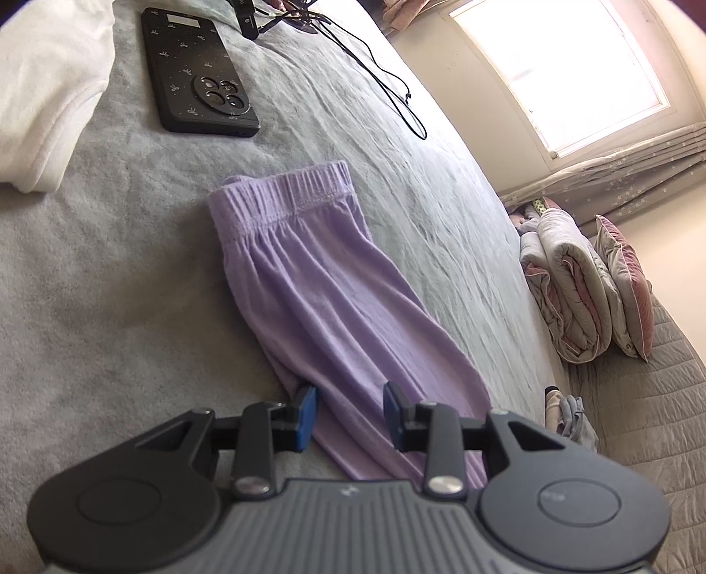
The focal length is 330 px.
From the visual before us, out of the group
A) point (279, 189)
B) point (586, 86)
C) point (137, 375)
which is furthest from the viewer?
point (586, 86)

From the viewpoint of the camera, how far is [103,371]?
8.8cm

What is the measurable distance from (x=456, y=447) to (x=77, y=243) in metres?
0.15

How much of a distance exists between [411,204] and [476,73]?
2.32 metres

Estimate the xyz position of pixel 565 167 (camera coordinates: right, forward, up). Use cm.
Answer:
(163.9, 191.5, 108.6)

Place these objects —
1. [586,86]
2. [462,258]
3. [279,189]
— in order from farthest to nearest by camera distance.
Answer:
1. [586,86]
2. [462,258]
3. [279,189]

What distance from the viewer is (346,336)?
177 mm

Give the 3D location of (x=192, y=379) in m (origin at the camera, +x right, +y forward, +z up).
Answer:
(-0.060, 0.115, -0.026)

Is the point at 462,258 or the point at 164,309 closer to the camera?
the point at 164,309

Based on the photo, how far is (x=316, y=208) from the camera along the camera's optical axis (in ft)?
0.57

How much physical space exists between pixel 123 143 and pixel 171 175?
3.3 centimetres

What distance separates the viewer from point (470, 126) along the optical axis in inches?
80.61

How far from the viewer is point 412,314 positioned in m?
0.25

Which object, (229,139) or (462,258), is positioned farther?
(462,258)

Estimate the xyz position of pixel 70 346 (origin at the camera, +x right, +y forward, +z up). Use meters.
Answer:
(-0.093, 0.081, -0.012)

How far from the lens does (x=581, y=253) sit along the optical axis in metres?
0.90

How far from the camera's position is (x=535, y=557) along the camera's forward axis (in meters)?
0.04

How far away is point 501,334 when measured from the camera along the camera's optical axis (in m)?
0.50

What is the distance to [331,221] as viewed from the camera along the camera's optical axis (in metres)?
0.19

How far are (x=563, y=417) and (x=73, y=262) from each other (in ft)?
2.45

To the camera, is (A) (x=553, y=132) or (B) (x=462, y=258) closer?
(B) (x=462, y=258)

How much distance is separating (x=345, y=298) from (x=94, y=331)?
129 mm

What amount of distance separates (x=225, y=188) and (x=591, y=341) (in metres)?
1.33
